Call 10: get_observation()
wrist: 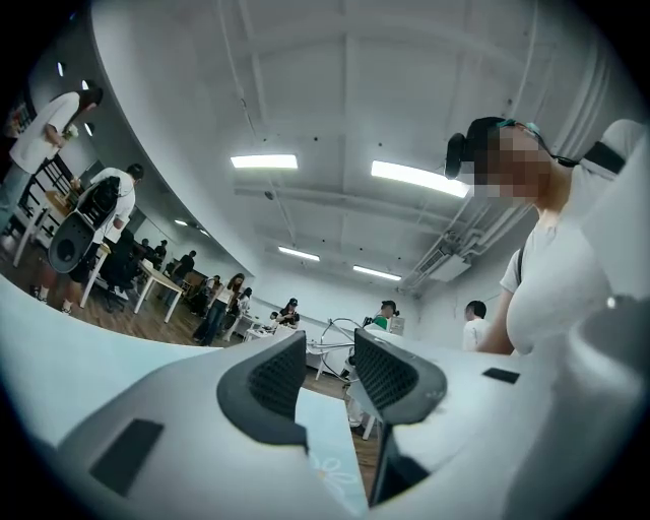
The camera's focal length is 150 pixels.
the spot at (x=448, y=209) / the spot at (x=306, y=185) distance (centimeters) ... 288
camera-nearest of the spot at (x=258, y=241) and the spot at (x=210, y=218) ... spot at (x=210, y=218)
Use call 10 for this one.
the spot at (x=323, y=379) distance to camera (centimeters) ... 312
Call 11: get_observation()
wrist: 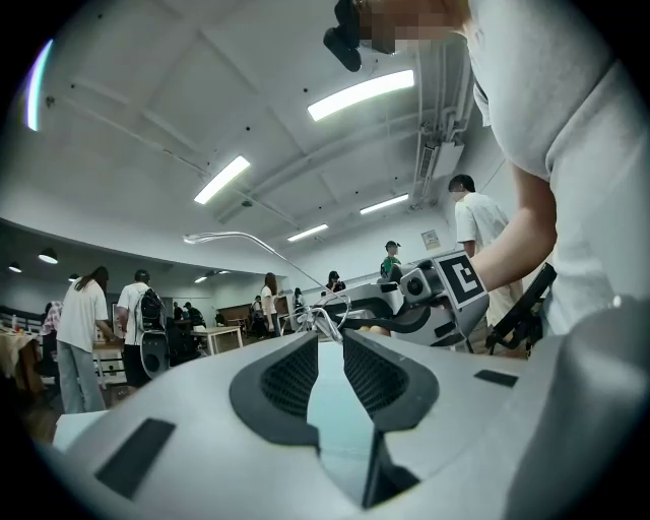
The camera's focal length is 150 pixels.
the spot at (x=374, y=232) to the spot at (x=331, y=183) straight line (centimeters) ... 228
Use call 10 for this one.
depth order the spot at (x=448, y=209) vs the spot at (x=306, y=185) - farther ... spot at (x=306, y=185)
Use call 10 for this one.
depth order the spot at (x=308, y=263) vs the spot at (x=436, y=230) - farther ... spot at (x=308, y=263)
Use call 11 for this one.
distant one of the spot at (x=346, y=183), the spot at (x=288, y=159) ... spot at (x=346, y=183)
